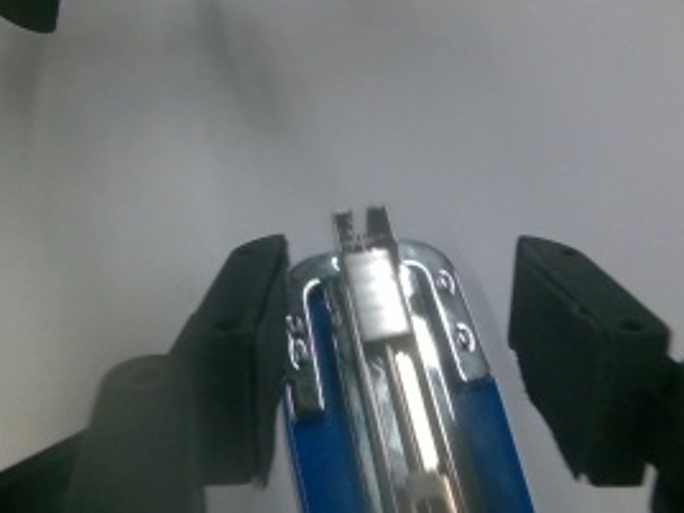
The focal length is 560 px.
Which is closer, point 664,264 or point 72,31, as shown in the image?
point 664,264

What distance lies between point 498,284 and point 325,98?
0.350 ft

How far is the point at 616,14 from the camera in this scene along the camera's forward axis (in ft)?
0.823

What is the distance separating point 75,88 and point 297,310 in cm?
15.7

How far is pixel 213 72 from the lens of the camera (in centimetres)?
23.9

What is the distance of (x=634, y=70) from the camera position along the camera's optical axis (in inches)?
9.03

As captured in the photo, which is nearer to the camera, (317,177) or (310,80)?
(317,177)

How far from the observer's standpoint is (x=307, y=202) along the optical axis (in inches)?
7.80

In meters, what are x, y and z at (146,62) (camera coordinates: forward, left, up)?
(0.245, 0.086, 0.086)

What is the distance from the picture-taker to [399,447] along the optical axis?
0.125 m

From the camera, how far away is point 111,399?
0.205ft

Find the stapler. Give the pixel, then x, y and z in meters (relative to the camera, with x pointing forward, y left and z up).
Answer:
(391, 361), at (0.134, -0.012, -0.025)

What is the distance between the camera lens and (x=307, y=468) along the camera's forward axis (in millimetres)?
137

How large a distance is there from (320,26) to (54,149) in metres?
0.127

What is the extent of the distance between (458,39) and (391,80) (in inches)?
1.60

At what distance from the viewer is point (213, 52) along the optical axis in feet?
0.811

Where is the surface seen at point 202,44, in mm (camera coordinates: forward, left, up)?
(251, 63, 96)

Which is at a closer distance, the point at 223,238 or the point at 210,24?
the point at 223,238
